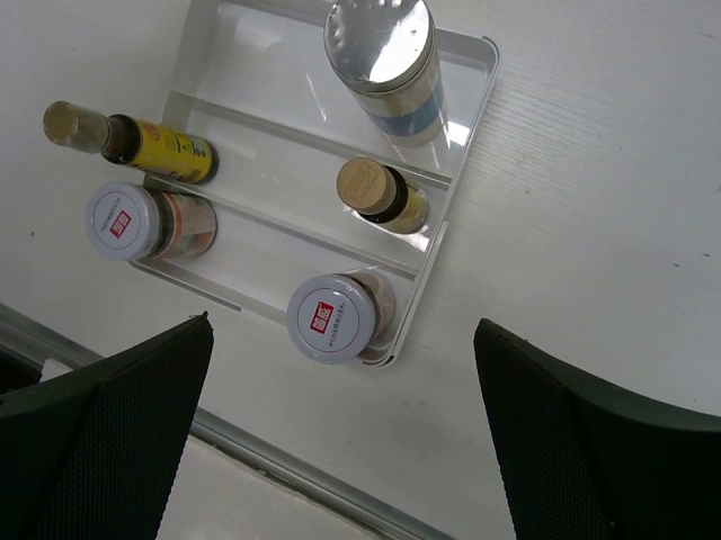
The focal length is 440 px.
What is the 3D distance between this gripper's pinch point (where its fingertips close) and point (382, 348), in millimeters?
233

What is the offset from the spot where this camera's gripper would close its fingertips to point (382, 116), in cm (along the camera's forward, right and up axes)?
(13.3, 2.0, 12.0)

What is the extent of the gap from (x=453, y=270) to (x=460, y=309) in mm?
35

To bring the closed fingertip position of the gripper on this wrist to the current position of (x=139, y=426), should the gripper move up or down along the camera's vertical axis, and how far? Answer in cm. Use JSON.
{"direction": "down", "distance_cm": 1.8}

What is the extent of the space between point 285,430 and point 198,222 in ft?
0.711

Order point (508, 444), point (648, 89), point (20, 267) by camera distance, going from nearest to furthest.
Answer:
1. point (508, 444)
2. point (648, 89)
3. point (20, 267)

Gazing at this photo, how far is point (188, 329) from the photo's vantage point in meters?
0.131

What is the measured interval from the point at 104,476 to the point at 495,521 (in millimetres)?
397

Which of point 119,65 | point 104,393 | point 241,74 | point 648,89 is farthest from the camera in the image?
point 119,65

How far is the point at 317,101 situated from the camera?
1.291 ft

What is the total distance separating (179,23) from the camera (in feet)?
1.376

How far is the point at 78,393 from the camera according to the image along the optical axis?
3.25 inches

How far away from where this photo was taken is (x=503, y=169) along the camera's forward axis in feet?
1.205

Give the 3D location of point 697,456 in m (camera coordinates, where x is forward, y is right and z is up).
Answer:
(0.051, 0.039, -0.021)

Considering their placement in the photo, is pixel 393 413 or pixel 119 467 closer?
pixel 119 467

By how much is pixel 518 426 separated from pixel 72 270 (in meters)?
0.513

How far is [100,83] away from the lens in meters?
0.447

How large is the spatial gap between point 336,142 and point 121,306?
0.288 m

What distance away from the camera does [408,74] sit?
0.755 feet

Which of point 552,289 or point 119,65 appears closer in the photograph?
point 552,289

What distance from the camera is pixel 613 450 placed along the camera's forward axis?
0.221ft

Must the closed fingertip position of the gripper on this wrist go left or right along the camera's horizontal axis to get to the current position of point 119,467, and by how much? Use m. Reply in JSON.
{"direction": "left", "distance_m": 0.045}

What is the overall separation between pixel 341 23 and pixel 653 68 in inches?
10.15

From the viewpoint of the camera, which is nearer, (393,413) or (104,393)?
(104,393)

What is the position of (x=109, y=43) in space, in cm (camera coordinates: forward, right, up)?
(44.0, -25.3, 23.6)

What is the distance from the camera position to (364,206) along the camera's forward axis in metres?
0.234

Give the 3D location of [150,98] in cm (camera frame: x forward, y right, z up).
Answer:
(43.6, -21.0, 17.8)
